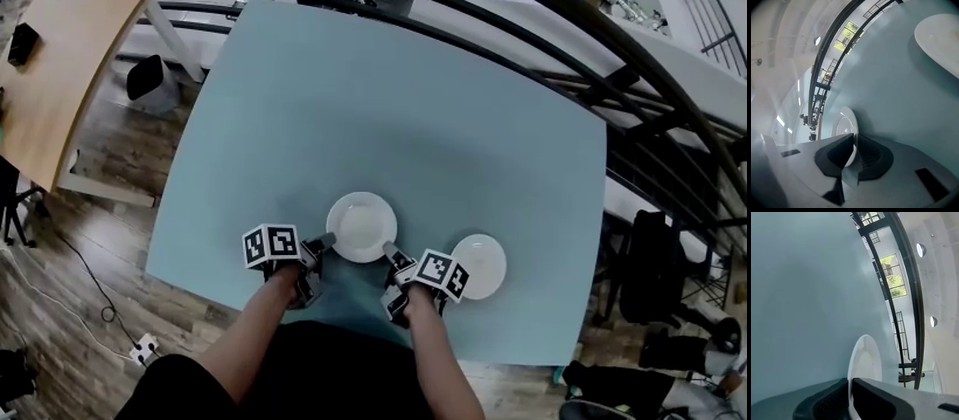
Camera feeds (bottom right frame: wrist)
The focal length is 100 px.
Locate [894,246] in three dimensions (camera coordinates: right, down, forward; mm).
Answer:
(2837, -5086, 6263)

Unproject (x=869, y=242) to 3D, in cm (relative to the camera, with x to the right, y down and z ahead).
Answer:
(10.8, -52.0, 62.1)

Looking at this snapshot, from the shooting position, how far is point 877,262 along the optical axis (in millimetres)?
672

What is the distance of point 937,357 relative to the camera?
351.8 cm

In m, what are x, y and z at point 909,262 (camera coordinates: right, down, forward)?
(0.360, -0.358, 0.573)

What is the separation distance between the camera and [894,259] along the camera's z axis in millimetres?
6791

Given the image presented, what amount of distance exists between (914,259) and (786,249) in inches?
28.64

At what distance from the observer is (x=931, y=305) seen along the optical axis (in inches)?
227.02

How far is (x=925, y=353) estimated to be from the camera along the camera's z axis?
456.4 cm

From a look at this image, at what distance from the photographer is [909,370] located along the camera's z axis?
10.634ft

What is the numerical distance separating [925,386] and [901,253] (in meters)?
6.547

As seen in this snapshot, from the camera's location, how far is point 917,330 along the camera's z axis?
79.1cm

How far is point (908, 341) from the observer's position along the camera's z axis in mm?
5545

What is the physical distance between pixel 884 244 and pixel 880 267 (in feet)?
25.843

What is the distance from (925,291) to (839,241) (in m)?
7.837

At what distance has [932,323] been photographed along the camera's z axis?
3964 millimetres

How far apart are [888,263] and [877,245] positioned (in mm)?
1623

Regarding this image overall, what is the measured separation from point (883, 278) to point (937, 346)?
5516 millimetres
